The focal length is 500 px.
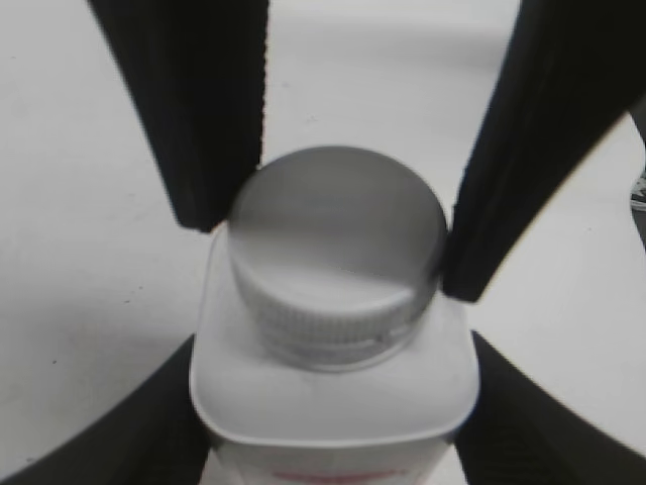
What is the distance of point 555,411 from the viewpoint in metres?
0.084

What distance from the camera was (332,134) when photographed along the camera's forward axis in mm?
251

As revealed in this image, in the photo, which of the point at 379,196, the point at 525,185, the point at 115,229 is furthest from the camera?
the point at 115,229

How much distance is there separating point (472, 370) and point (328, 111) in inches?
7.57

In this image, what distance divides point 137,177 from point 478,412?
187mm

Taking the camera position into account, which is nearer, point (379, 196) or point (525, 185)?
point (525, 185)

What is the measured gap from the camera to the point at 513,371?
97 millimetres

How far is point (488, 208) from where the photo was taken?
0.227 feet

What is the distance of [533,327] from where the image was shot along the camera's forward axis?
0.191 metres

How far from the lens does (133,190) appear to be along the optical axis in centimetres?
22.7

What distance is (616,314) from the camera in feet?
0.641

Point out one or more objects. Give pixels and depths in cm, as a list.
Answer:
- cap (338, 252): 7.8 cm

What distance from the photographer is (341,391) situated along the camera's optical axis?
0.084 m

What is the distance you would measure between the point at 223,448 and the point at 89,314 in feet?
0.396

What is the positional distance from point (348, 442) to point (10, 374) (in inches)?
5.64

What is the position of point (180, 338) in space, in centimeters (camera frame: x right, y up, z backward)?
(-5.3, -4.2, -18.3)

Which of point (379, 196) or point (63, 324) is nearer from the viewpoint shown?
point (379, 196)

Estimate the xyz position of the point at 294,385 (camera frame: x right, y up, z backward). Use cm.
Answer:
(-0.5, -2.7, -8.5)
